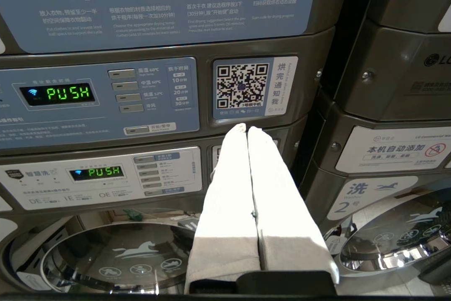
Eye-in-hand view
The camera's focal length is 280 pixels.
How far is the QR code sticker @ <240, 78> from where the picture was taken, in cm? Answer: Approximately 32.9 cm.
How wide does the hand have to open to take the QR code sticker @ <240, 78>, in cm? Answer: Approximately 6.2 cm.
